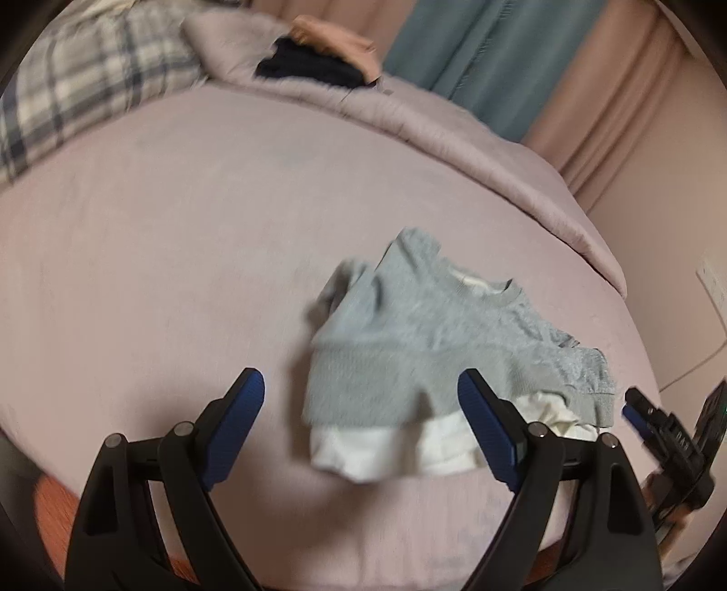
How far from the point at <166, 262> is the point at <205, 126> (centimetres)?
About 31.8 centimetres
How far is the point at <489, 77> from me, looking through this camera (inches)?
About 36.4 inches
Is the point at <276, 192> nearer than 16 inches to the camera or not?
Yes
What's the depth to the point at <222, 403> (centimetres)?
About 8.1 centimetres
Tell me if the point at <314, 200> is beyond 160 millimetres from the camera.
Yes
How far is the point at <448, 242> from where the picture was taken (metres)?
About 0.374 metres
